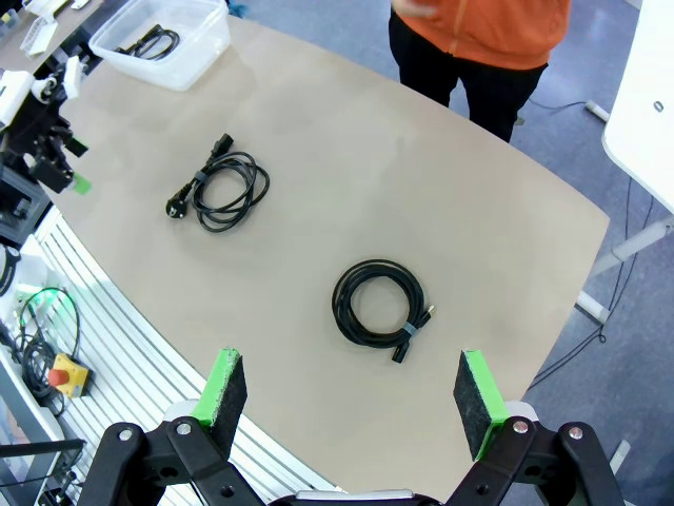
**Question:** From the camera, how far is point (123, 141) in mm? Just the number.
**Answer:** 687

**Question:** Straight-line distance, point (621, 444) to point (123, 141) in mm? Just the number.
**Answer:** 1937

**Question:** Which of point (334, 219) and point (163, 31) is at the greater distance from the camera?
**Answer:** point (163, 31)

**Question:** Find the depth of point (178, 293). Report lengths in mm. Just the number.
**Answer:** 581

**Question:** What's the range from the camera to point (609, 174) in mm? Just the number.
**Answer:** 1465

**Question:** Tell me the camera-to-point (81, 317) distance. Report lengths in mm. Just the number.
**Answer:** 752

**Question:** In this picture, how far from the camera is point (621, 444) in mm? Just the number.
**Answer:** 1120

